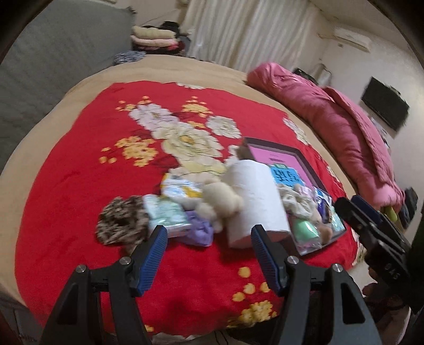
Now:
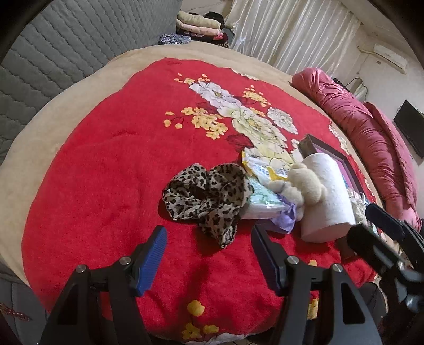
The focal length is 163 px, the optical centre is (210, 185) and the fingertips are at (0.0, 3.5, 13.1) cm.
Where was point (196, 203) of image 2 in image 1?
[118, 229]
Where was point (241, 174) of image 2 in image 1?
[136, 206]
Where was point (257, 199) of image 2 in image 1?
[158, 223]
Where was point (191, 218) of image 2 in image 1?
[115, 241]
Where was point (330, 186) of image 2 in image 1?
[248, 195]
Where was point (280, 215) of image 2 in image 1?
[190, 232]
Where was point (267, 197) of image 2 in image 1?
[170, 219]
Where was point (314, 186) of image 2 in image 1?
[225, 199]
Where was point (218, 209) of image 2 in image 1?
[128, 234]
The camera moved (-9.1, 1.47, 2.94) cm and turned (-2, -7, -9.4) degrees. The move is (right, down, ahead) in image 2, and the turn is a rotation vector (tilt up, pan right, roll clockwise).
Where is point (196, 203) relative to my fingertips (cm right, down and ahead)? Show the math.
Same point in image 1: (118, 229)
Lens distortion: too large to triangulate
Depth by eye ≈ 16.7 cm
Right of the camera = (x - centre x) * depth / focal length = (196 - 210) * 16.7 / 163 = -1.4 cm
Down from the camera = (y - centre y) * depth / focal length = (203 - 185) * 16.7 / 163 = 1.8 cm
From the fingertips = (right, down, depth) - fingertips = (-1.4, 1.8, 16.7) - (0.0, 3.5, 13.1) = (-1.4, -1.7, 3.6) cm
Between the fingers? no
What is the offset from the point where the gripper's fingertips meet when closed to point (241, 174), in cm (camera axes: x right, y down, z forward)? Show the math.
Same point in image 1: (136, 206)
Lens distortion: small
With the camera's turn undone = (136, 206) rotated by (2, 7, 9.4) degrees = (157, 189)
Shift in x = 157 - 241 = -84 px
Pixels from centre = 157 - 210 = -53 px
Depth = (focal length * move right - pixels from centre * move ahead) / shift = (163 * (-9.1) - (-53) * 2.94) / (-84) = (-1483.3 - (-155.82)) / (-84) = -1327.48 / (-84) = 15.8 cm
Right of the camera = (x - centre x) * depth / focal length = (241 - 210) * 15.8 / 163 = 3.0 cm
Down from the camera = (y - centre y) * depth / focal length = (174 - 185) * 15.8 / 163 = -1.1 cm
From the fingertips = (right, down, depth) - fingertips = (3.0, -1.1, 15.8) - (0.0, 3.5, 13.1) = (3.0, -4.6, 2.7) cm
Between the fingers? no
